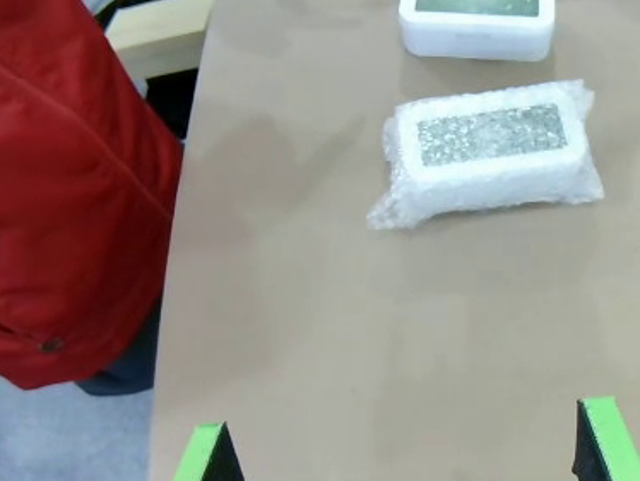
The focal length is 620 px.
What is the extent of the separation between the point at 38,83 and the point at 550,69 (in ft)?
1.469

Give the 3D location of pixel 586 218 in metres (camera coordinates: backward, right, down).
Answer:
(-0.456, 0.208, -0.018)

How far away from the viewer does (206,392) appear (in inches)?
18.50

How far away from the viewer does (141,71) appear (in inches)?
65.58

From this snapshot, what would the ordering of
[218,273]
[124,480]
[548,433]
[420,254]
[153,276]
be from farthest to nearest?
[124,480] → [153,276] → [218,273] → [420,254] → [548,433]

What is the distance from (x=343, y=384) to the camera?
44.9cm

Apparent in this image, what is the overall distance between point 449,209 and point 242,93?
0.240 metres

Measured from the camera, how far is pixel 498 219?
0.472 meters

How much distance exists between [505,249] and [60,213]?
0.373 m

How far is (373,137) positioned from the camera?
52.6 cm

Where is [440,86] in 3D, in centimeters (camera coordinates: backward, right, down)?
(-53.2, 10.5, -13.7)

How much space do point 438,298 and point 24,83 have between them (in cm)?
37.6

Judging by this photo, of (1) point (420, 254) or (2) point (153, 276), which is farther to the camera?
(2) point (153, 276)

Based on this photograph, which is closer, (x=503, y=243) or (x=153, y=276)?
(x=503, y=243)

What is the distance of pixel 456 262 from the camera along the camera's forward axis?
466 millimetres

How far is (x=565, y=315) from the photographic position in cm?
43.0

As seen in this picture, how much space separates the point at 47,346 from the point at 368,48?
1.368 ft

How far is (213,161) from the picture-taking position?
553 millimetres

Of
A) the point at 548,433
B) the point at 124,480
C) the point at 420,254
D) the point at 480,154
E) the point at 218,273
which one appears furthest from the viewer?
the point at 124,480

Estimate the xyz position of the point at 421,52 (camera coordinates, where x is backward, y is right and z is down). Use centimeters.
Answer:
(-54.8, 9.1, -17.3)

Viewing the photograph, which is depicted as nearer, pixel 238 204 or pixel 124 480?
pixel 238 204

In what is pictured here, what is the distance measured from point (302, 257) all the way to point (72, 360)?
29.7 cm

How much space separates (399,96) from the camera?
0.537m
